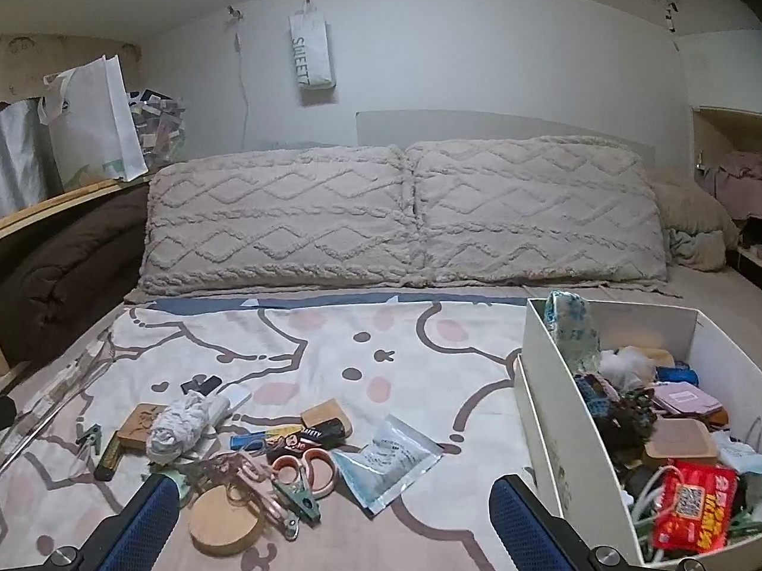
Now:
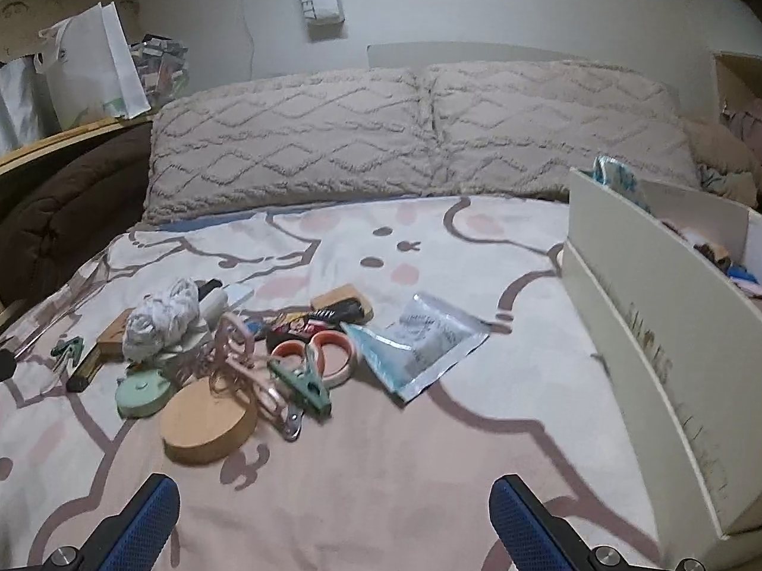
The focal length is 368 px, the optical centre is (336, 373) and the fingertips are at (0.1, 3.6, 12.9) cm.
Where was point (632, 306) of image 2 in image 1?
[555, 442]
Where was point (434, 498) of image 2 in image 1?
out of view
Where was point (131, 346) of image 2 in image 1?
[155, 452]
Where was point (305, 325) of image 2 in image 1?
[298, 443]
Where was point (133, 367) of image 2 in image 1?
[155, 466]
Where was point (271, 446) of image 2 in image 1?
[277, 545]
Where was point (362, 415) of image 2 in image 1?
[342, 522]
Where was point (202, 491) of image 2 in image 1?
out of view
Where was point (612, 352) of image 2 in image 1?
[540, 468]
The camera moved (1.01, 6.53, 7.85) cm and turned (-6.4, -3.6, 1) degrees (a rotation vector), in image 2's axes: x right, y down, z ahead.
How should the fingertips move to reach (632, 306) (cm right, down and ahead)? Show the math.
Match in image 1: (555, 442)
Lens distortion: too large to triangulate
Depth by eye ≈ 16.9 cm
Right of the camera ≈ 18.2 cm
Down from the camera ≈ -4.1 cm
From the fingertips = (right, down, depth) - fingertips = (18.2, -4.1, 16.9) - (0.1, 3.6, 12.9) = (18.1, -7.7, 4.0) cm
Would closing now pinch that exact spot? no
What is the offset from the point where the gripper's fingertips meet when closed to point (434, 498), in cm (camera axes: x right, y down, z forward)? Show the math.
Match in image 1: out of view, so can't triangulate
Depth by eye ≈ 16.3 cm
Right of the camera ≈ 4.7 cm
Down from the camera ≈ 5.9 cm
From the fingertips = (right, down, depth) - fingertips = (4.7, 5.9, 16.3) - (0.1, 3.6, 12.9) = (4.6, 2.3, 3.4) cm
Would closing now pinch that exact spot? no
